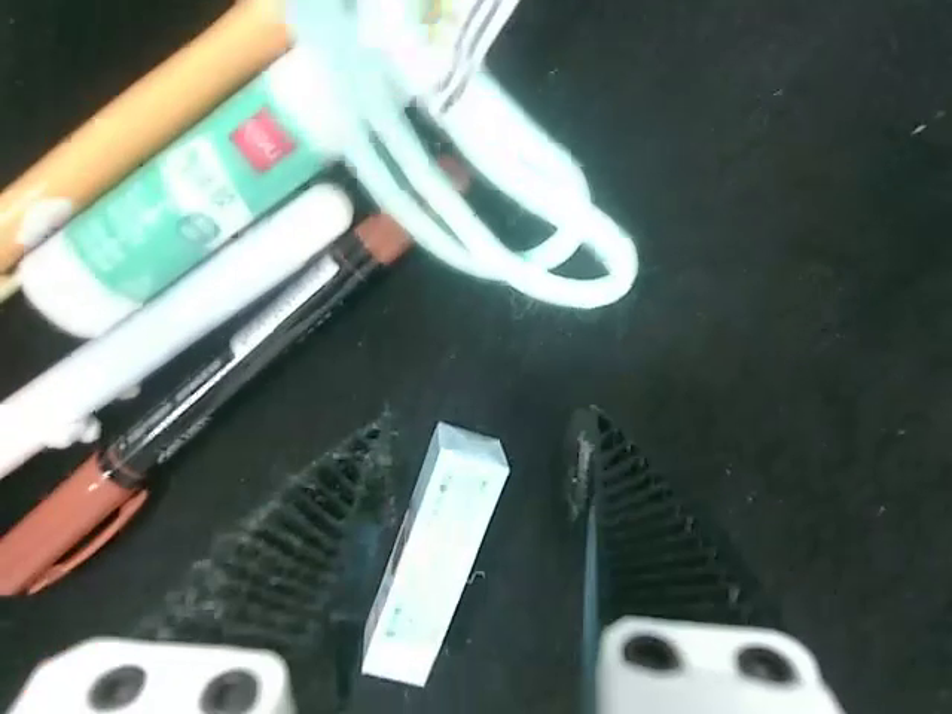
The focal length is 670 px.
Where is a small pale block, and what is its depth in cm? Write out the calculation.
Position in the image: (436, 551)
Opposite edges: (390, 681), (479, 433)
Apparent span = √((479 − 390)² + (681 − 433)²) = 263 px
Actual span ≈ 6.1 cm
Distance = focal length × actual span ÷ apparent span = 670 × 6.1 ÷ 263 = 15.5 cm
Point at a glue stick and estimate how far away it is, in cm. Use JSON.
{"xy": [164, 208], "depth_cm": 12.5}
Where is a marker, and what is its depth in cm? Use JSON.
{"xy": [179, 320], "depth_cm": 13.6}
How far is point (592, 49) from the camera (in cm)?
13.9
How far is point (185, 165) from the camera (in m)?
0.124
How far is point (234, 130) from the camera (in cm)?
12.3
